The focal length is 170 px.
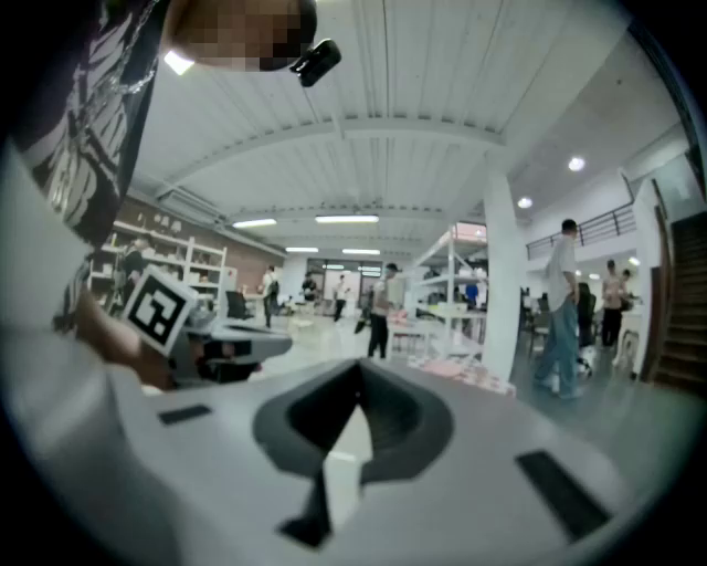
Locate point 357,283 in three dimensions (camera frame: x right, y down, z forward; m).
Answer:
(-0.036, 0.183, 5.228)

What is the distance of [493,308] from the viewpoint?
4.610 feet

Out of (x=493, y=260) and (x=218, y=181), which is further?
(x=218, y=181)

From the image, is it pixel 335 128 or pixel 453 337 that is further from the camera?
pixel 453 337

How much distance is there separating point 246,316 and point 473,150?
4715 mm

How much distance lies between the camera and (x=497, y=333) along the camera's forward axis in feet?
4.26

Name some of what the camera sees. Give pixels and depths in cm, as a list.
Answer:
- checked cloth (470, 376): 93.6 cm

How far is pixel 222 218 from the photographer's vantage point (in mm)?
3472

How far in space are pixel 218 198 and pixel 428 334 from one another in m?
4.79

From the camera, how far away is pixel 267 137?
1403 millimetres

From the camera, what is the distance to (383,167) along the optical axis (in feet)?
6.72

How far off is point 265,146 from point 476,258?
23.517 ft

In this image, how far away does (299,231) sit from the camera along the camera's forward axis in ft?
15.95

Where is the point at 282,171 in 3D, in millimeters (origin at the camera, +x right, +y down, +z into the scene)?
(-1194, -1659, 2196)

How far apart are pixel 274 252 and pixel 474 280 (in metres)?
5.62

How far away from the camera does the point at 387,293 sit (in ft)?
7.78

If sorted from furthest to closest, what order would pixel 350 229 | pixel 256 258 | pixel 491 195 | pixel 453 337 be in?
pixel 256 258
pixel 350 229
pixel 453 337
pixel 491 195

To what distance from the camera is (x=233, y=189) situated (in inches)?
100.10
